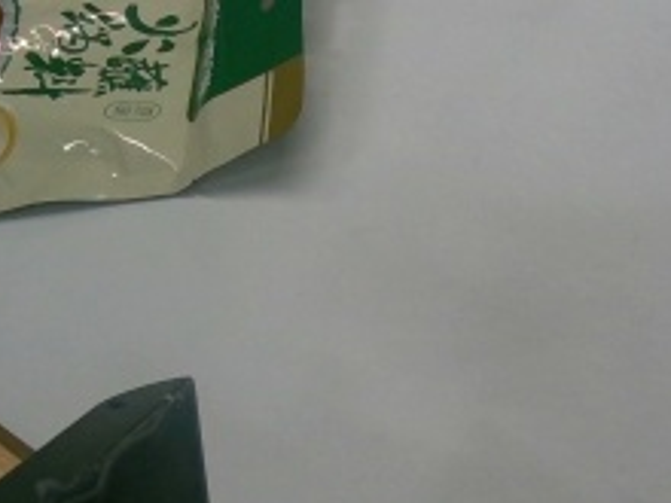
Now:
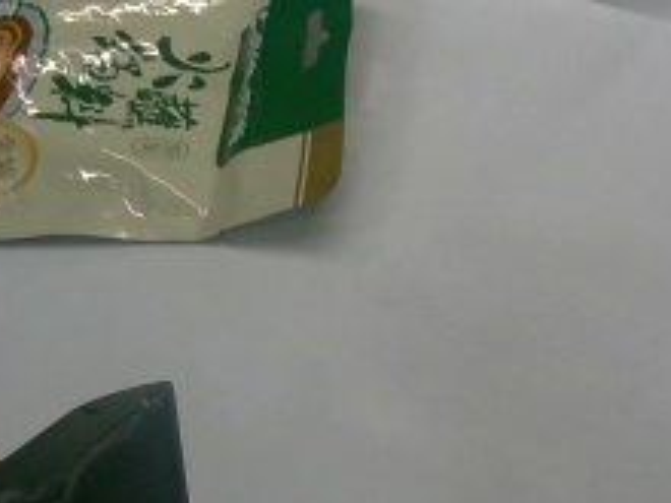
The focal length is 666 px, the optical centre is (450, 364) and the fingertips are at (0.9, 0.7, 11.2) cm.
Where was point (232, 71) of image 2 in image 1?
[198, 29]
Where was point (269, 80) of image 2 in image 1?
[230, 28]
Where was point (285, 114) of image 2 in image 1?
[247, 58]
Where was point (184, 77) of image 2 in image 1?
[153, 42]
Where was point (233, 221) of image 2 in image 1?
[204, 169]
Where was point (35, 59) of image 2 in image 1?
[7, 39]
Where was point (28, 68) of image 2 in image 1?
[1, 48]
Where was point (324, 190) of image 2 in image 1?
[288, 123]
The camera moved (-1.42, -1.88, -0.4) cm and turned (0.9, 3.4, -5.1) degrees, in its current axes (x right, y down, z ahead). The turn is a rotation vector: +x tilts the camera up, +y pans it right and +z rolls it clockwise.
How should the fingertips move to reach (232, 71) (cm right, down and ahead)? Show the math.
In image 1: (198, 29)
Lens distortion: small
Corrected for the turn = (198, 29) rotated by (-0.9, -3.4, 5.1) degrees = (185, 11)
Disparity in y = 11 − 71 = -60 px
Pixels from centre = 11 − 364 = -353 px
Depth = (focal length × move down − pixels from centre × move ahead) ÷ disparity = (666 × (-1.88) − (-353) × (-0.4)) ÷ (-60) = (-1252.08 − 141.2) ÷ (-60) = -1393.28 ÷ (-60) = 23.2 cm
Right of the camera = (x − centre x) × depth ÷ focal length = (232 − 450) × 23.2 ÷ 666 = -7.6 cm
Down from the camera = (y − centre y) × depth ÷ focal length = (71 − 364) × 23.2 ÷ 666 = -10.2 cm
From the fingertips = (right, down, depth) − fingertips = (-7.6, -10.2, 23.2) − (0.9, 0.7, 11.2) = (-8.5, -10.9, 12.0) cm
Between the fingers? no
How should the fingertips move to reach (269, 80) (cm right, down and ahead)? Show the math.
In image 1: (230, 28)
Lens distortion: small
Corrected for the turn = (230, 28) rotated by (-0.9, -3.4, 5.1) degrees = (218, 14)
Disparity in y = 14 − 80 = -66 px
Pixels from centre = 14 − 364 = -350 px
Depth = (focal length × move down − pixels from centre × move ahead) ÷ disparity = (666 × (-1.88) − (-350) × (-0.4)) ÷ (-66) = (-1252.08 − 140) ÷ (-66) = -1392.08 ÷ (-66) = 21.1 cm
Right of the camera = (x − centre x) × depth ÷ focal length = (269 − 450) × 21.1 ÷ 666 = -5.7 cm
Down from the camera = (y − centre y) × depth ÷ focal length = (80 − 364) × 21.1 ÷ 666 = -9.0 cm
From the fingertips = (right, down, depth) − fingertips = (-5.7, -9.0, 21.1) − (0.9, 0.7, 11.2) = (-6.6, -9.7, 9.9) cm
Between the fingers? no
